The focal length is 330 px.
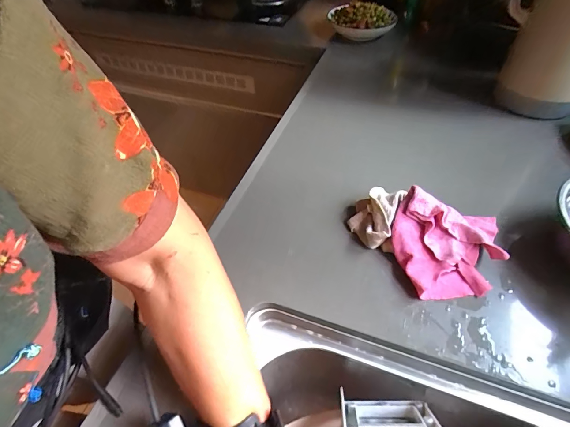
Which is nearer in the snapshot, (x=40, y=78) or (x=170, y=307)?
(x=40, y=78)

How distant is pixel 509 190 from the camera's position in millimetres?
791

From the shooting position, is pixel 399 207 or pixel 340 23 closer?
pixel 399 207

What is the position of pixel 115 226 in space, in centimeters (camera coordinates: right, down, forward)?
(-10.2, 0.8, 19.8)

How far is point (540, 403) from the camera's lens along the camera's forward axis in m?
0.33

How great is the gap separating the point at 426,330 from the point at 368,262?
0.11 metres

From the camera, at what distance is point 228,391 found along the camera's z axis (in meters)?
0.26

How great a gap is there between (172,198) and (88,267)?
7.87 inches

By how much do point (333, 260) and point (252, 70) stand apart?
0.79 m

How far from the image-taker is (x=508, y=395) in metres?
0.34

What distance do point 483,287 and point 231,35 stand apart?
38.78 inches

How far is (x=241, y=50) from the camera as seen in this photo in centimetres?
99.6

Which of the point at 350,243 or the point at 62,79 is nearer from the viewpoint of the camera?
the point at 62,79

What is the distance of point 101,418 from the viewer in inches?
12.33

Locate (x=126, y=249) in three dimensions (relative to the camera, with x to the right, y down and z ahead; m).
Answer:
(-0.107, 0.024, 0.223)

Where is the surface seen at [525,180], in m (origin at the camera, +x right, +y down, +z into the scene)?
(0.550, -0.076, 0.755)

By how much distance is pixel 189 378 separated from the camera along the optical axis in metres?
0.26

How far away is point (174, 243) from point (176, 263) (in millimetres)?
16

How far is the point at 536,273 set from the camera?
454 mm

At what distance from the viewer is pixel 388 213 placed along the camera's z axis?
420 millimetres

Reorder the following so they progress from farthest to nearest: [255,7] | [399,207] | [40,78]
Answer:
[255,7] → [399,207] → [40,78]

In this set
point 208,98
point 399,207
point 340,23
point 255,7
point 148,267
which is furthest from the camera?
point 208,98

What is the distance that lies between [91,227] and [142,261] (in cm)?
6.2
